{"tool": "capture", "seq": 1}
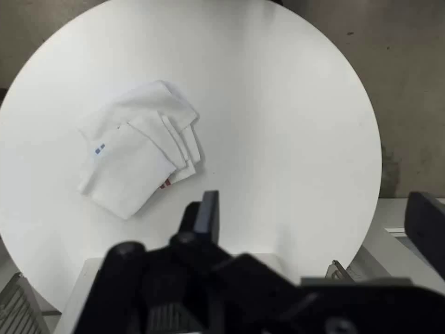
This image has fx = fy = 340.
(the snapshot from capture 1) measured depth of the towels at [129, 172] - 28.4 inches
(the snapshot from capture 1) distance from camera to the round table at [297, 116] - 29.6 inches
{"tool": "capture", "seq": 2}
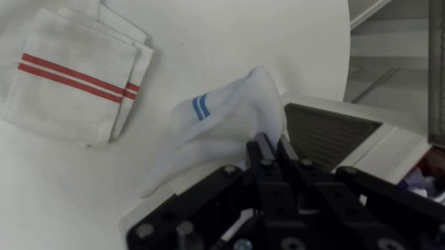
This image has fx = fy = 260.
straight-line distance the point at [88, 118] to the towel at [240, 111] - 11.9 inches
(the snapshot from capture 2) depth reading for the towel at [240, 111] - 6.6 inches
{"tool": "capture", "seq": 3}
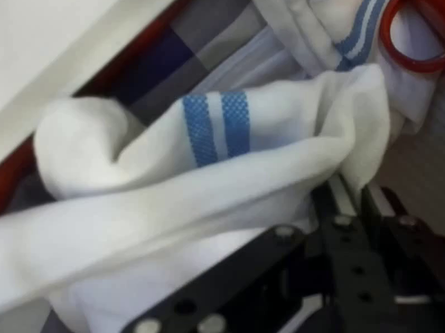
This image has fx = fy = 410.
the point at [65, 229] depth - 5.8 inches
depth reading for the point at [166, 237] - 5.7 inches
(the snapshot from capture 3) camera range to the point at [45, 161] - 6.2 inches
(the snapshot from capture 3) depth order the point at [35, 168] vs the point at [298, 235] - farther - The point at [35, 168]
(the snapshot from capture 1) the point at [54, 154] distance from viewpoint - 29.4 inches
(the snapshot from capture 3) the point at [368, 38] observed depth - 8.8 inches
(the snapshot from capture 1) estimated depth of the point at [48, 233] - 31.3 inches
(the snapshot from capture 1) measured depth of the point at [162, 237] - 32.3 inches
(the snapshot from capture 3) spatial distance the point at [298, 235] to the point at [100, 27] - 4.3 inches
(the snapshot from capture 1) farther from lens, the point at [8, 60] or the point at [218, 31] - The point at [8, 60]
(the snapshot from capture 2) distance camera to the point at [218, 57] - 19.4 inches
